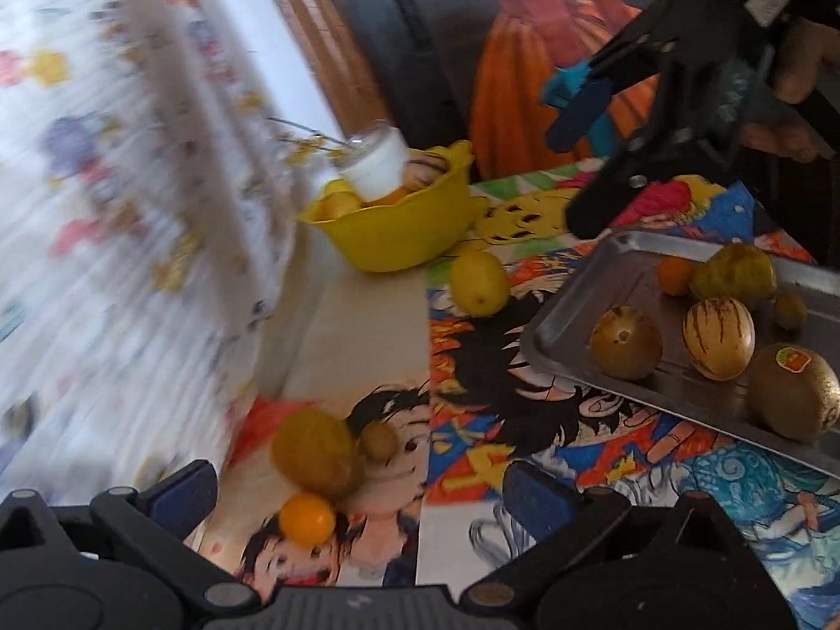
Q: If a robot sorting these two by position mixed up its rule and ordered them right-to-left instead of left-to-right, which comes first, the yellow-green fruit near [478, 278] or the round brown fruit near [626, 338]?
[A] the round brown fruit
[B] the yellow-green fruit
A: [A] the round brown fruit
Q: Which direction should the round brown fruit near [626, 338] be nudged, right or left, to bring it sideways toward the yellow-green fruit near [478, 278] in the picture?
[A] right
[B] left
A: [B] left
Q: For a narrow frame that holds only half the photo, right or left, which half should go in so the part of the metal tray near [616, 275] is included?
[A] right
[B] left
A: [A] right
